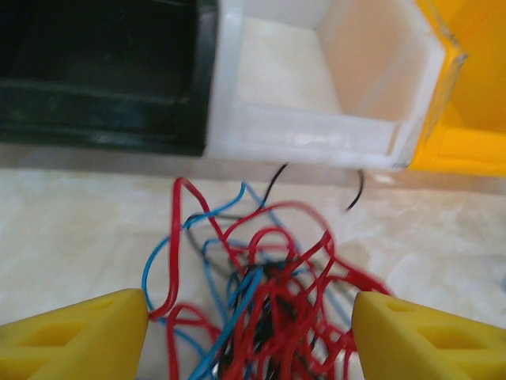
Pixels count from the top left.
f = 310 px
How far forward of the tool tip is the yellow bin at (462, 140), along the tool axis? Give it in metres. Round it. 0.11 metres
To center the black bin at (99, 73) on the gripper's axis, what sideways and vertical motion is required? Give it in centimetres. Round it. left by 10 centimetres and up by 5 centimetres
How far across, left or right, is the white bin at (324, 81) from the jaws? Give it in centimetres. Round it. right by 6 centimetres
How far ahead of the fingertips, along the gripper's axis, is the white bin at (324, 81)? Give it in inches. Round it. 8 inches
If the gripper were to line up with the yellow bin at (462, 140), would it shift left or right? right
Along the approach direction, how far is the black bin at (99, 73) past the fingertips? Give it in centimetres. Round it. 14 centimetres
